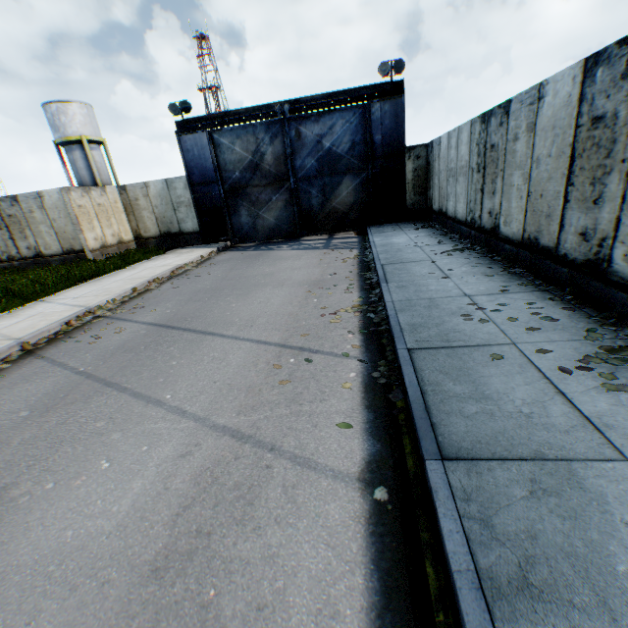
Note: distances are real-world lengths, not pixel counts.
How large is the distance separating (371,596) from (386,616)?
0.13 m

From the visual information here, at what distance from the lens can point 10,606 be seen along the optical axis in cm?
217

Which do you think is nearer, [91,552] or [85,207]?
[91,552]

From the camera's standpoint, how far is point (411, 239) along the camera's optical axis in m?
11.4

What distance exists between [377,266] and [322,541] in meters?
7.13

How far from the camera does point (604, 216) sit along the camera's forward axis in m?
4.39

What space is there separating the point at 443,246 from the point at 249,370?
768 cm

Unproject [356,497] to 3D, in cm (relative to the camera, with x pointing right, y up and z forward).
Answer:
(35, -152, 259)

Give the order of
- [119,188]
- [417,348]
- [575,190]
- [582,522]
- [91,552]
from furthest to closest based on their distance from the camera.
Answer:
[119,188] > [575,190] > [417,348] > [91,552] > [582,522]

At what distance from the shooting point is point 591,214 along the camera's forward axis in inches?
183

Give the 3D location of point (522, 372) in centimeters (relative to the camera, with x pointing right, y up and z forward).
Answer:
(234, -66, 352)

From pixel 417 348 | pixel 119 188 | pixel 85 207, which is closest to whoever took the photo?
pixel 417 348

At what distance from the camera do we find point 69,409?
434 centimetres

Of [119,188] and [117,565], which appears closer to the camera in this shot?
[117,565]

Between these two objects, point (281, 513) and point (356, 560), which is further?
point (281, 513)

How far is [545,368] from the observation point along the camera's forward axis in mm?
3537

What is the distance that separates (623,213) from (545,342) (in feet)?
6.53

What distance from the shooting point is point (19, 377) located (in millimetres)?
5469

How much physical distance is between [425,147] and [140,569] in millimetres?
16970

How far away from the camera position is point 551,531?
2.00m

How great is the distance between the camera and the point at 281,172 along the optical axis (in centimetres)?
1595

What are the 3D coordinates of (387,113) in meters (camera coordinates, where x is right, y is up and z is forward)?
(3.34, 9.17, 14.34)

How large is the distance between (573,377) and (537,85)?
559cm
